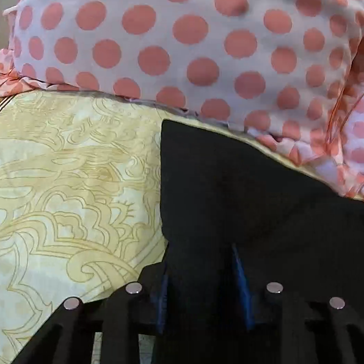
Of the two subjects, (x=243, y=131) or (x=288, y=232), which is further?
(x=243, y=131)

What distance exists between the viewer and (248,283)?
7.6cm

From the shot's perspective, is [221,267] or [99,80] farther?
[99,80]

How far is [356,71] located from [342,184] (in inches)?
7.96

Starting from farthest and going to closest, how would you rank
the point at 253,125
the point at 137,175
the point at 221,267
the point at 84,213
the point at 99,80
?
the point at 253,125, the point at 99,80, the point at 137,175, the point at 84,213, the point at 221,267

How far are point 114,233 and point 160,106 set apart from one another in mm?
130

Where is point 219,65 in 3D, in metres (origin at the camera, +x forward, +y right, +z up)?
(0.163, 0.030, 0.102)

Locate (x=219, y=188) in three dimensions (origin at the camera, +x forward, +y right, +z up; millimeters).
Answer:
(122, 22, -4)

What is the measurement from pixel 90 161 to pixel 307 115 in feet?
0.708

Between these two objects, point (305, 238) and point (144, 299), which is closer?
point (144, 299)

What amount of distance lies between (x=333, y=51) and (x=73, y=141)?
0.875 feet

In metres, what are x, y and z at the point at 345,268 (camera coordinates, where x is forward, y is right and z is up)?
(0.117, 0.126, -0.066)

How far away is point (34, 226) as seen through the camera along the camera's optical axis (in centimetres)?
10.5

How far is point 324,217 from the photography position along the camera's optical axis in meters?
0.135

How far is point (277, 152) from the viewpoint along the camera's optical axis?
20.9cm

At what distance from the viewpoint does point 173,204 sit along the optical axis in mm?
118

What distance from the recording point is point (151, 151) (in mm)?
165

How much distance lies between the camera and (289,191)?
13.7 cm

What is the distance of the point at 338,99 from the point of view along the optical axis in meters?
0.200

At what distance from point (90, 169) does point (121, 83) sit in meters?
0.091

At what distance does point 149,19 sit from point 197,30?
41mm

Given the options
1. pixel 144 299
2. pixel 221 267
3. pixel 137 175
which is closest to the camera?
pixel 144 299

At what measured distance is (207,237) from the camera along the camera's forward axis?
4.07 inches
